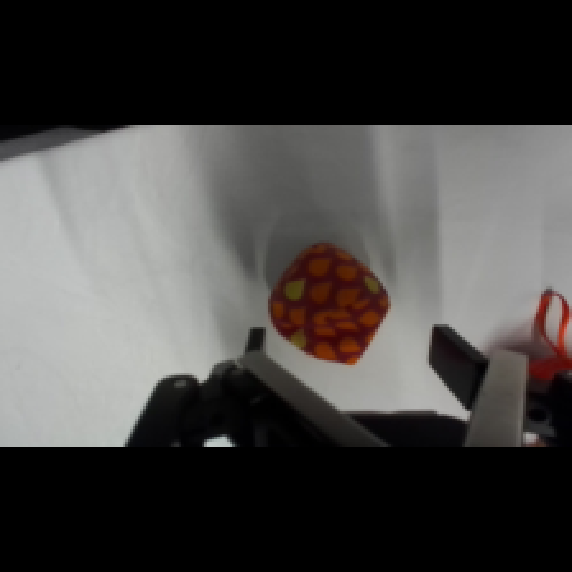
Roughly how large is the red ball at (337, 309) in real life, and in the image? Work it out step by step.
Physical span ≈ 6.0 cm
Opposite edges: (282, 273), (374, 334)
Apparent span = √((374 - 282)² + (334 - 273)²) = 110 px
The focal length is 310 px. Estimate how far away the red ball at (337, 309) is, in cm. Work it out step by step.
Depth = focal length × physical span / apparent span = 310 × 6.0 / 110 = 16.9 cm
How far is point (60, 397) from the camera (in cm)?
23.8
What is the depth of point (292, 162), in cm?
18.5
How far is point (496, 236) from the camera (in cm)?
19.7
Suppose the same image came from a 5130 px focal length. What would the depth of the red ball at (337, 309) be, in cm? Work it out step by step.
Depth = focal length × physical span / apparent span = 5130 × 6.0 / 110 = 279.8 cm
